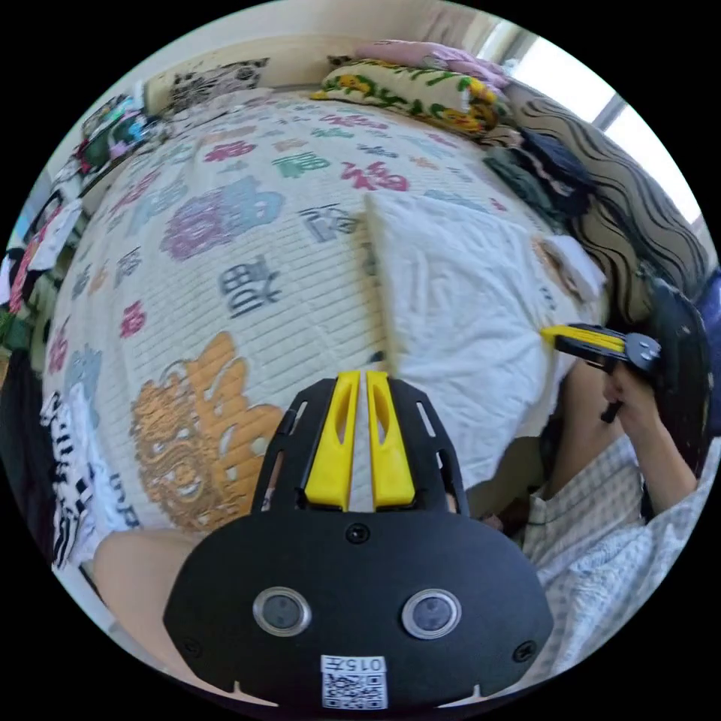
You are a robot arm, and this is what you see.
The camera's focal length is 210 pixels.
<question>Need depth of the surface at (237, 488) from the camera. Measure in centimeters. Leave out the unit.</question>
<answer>18.3</answer>
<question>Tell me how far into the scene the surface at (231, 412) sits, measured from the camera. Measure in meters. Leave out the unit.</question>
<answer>0.201</answer>
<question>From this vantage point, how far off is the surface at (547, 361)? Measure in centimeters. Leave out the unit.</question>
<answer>30.3</answer>
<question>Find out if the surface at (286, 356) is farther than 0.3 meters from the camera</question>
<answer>No.</answer>
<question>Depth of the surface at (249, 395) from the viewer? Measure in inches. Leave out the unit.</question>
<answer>8.2</answer>
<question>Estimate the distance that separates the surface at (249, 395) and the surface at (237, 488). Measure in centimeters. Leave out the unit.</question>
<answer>10.5</answer>
